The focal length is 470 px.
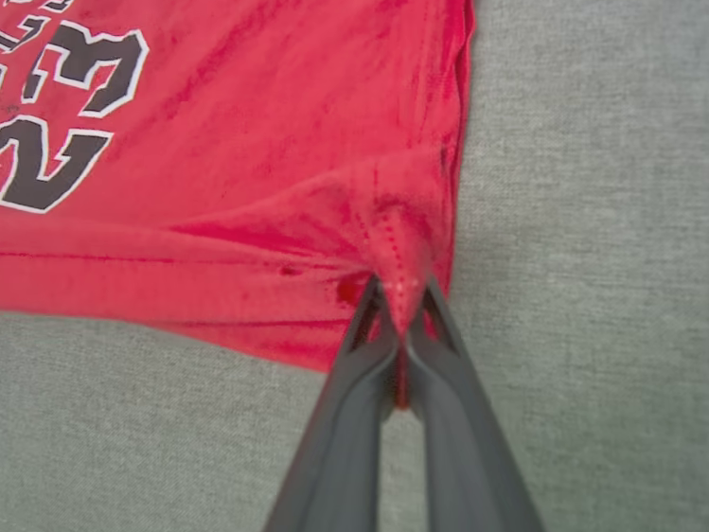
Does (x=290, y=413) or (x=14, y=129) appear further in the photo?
(x=14, y=129)

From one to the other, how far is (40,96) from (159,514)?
0.636 ft

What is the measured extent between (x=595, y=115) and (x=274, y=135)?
11.0 centimetres

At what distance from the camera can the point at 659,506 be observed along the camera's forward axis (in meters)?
0.109

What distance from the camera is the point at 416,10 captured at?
0.546ft

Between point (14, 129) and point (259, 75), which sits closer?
point (259, 75)

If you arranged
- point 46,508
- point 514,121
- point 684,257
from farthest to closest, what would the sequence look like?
point 46,508 > point 514,121 > point 684,257

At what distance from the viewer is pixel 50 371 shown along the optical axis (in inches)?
7.37

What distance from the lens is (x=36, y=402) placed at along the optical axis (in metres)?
0.186

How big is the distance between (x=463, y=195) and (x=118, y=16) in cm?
19.5

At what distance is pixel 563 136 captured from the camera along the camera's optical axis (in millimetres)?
139

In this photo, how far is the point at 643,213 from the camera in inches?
4.94

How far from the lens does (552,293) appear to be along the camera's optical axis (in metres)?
0.129

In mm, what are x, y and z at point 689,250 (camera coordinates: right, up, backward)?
(92, 4, -119)

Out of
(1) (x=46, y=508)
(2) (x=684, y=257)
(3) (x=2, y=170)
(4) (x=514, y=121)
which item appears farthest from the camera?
(3) (x=2, y=170)

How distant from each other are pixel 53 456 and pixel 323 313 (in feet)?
0.396

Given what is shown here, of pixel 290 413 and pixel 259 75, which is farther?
pixel 259 75

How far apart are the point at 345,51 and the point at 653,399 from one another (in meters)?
0.153

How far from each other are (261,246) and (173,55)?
10.9 cm

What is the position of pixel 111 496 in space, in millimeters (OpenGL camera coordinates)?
(-83, -79, -165)

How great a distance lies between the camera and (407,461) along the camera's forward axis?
0.412 ft

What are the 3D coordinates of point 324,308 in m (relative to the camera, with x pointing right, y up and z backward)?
(-0.009, -0.013, -0.142)

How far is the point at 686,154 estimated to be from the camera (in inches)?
4.93
